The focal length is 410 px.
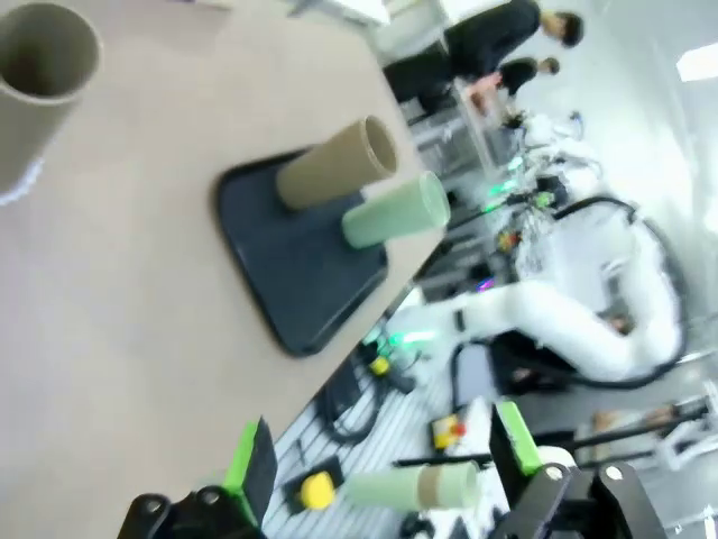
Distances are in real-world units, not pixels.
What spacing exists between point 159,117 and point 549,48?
472.9 centimetres

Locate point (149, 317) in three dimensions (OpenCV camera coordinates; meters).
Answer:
(-0.200, 0.040, 0.360)

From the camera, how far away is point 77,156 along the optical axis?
1.051 ft

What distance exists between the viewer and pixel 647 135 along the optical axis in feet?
11.436

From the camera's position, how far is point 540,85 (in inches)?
158.27

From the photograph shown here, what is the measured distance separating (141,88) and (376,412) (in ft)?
2.540

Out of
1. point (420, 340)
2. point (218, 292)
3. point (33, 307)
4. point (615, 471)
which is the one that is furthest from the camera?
point (420, 340)

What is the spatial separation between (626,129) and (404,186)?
444.4cm

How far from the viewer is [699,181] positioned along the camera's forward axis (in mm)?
2800

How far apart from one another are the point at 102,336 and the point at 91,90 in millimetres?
257

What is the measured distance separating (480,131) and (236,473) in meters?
2.331

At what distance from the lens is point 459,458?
2.246 feet

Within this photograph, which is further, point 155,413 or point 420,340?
point 420,340

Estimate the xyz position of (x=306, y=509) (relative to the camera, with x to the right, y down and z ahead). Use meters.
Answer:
(-0.089, 0.411, 0.637)

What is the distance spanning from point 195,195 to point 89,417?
26.9 cm

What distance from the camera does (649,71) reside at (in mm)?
2964

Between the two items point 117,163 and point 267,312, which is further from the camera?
point 267,312

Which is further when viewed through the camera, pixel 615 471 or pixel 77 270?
pixel 77 270

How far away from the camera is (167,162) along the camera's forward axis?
41.4cm

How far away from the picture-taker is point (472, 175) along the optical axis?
2392 millimetres

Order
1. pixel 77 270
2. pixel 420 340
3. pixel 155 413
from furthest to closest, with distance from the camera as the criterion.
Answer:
pixel 420 340 > pixel 155 413 > pixel 77 270

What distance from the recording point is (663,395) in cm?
270.9

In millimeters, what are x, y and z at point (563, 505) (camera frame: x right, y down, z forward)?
(50, 56, 80)
